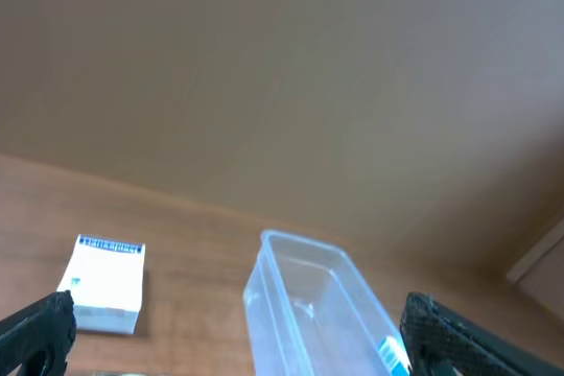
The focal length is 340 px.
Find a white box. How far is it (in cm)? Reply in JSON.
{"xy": [103, 277], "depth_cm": 35.0}
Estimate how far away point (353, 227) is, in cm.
77.4
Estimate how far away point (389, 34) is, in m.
0.561
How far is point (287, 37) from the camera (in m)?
0.542
